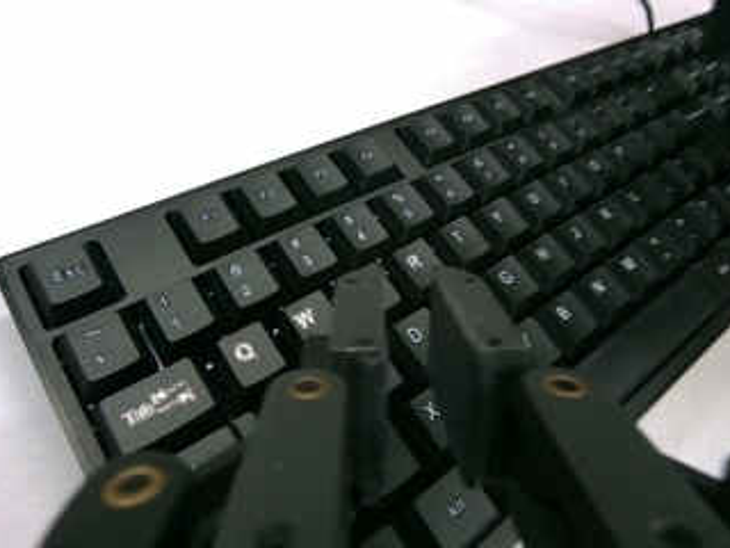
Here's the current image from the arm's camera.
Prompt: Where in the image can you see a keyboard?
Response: (589, 172)

